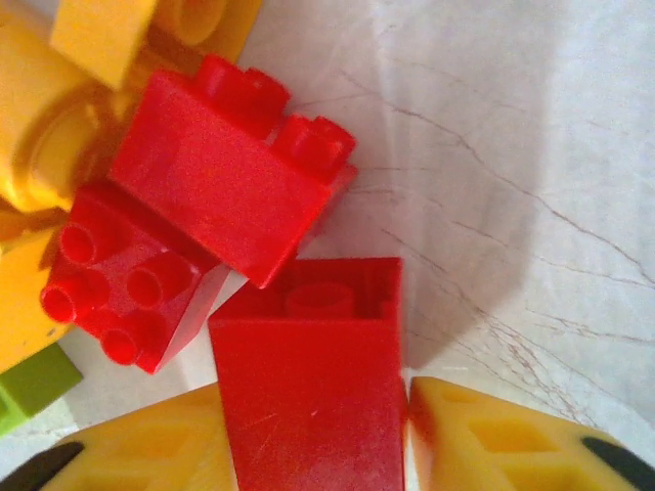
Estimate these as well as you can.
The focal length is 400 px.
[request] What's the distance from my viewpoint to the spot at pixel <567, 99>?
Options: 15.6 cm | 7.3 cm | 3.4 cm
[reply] 7.3 cm
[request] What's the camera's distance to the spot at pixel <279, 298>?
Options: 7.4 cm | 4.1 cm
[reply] 7.4 cm
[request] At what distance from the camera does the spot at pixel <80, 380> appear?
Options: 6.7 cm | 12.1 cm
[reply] 12.1 cm
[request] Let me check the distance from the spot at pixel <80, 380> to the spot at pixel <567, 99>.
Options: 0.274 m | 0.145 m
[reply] 0.145 m
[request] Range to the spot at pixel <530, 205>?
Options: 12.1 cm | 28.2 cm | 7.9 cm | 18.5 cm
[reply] 7.9 cm
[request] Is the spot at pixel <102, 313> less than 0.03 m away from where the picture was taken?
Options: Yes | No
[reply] No
